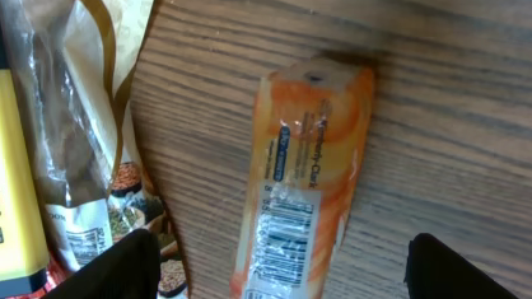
required fingertip move to reach the packet at pixel <313, 97> (inches) ... right 0.3, up 1.2, forward 0.8
